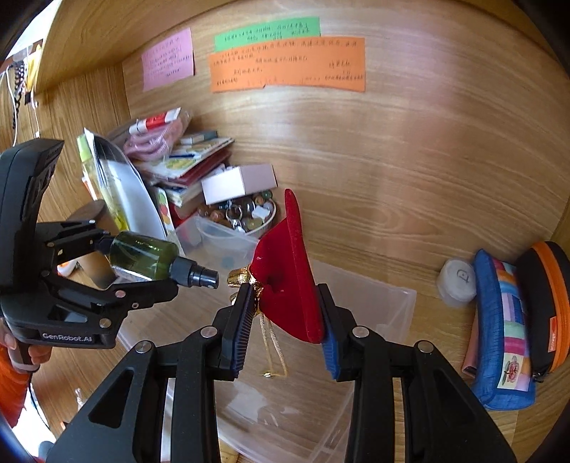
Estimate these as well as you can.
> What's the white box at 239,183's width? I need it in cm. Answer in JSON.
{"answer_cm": 4}
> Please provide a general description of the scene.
Two black grippers are positioned over a wooden work surface, with a large open plastic bin beneath them. Assorted items, including a stack of reading material, a bowl of small objects and a pouch, are arranged around the bin. Coloured paper notes are attached to the wooden panel behind.
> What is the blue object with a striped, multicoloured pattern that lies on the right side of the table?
A patterned pouch.
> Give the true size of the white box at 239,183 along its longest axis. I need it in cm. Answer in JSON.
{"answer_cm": 10}
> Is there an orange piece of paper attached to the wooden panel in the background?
Yes, an orange piece of paper is attached to the wooden panel.
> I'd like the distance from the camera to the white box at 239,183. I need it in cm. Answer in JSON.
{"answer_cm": 24}
